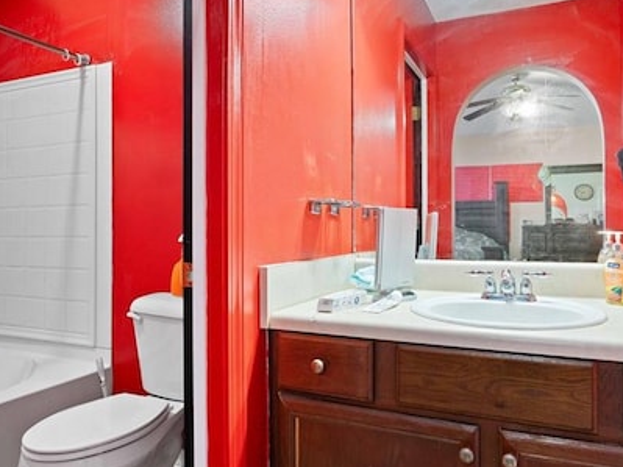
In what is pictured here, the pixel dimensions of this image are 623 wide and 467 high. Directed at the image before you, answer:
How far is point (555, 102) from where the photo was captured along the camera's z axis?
4.84 ft

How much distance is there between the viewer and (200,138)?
1.18 metres

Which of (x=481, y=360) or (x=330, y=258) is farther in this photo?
(x=330, y=258)

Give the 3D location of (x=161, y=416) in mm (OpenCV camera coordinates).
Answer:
(-543, 678, 1670)

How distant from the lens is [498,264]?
1533mm

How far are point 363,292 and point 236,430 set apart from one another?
555 millimetres

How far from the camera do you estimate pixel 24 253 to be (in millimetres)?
2418

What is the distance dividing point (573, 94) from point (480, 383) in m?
1.10

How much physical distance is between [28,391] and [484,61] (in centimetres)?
225

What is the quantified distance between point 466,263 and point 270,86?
93cm

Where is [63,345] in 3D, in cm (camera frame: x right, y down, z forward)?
(-119, 55, 226)

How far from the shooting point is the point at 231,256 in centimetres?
116

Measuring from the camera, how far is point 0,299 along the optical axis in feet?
8.12

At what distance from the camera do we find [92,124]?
2216 millimetres

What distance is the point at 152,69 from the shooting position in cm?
209

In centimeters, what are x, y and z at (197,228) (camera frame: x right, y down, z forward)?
(-29, -1, 119)

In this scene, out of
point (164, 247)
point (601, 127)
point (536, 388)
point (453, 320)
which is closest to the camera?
point (536, 388)

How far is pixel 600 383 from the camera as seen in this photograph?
0.83m

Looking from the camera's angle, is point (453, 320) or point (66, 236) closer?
point (453, 320)

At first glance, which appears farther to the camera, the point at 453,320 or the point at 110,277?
the point at 110,277

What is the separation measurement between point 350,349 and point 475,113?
3.42ft

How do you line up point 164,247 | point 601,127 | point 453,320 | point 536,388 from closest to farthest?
point 536,388 → point 453,320 → point 601,127 → point 164,247

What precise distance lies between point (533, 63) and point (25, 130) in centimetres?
241
